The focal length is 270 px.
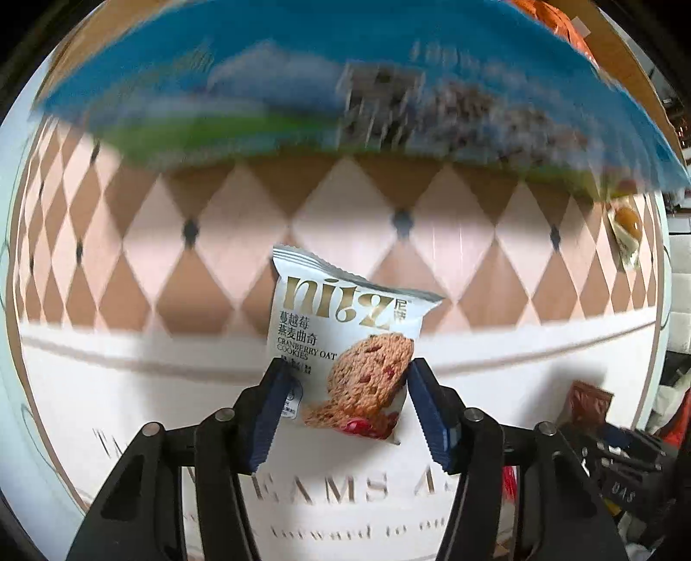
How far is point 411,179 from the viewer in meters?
0.13

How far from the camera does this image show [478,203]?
0.13 m

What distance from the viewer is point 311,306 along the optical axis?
0.372 feet

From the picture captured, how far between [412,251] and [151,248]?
14.8 centimetres

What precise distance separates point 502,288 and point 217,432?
154mm

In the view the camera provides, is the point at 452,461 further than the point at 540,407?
No

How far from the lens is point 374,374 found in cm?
10.8

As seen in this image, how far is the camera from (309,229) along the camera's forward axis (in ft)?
0.42

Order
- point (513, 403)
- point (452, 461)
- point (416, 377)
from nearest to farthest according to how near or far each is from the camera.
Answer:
point (452, 461) < point (416, 377) < point (513, 403)

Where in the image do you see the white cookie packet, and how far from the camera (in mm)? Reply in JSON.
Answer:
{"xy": [345, 345], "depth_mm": 110}

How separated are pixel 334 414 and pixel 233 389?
2.24 inches

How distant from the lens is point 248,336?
0.417 feet

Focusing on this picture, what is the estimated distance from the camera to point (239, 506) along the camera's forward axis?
0.04 metres

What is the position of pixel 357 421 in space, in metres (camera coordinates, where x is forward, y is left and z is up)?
(0.108, -0.005, -0.056)

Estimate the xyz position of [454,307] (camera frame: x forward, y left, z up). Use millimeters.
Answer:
(134, -58, -6)

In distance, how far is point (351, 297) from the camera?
0.11 meters

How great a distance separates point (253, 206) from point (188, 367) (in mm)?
94

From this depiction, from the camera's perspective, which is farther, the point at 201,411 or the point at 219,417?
the point at 201,411
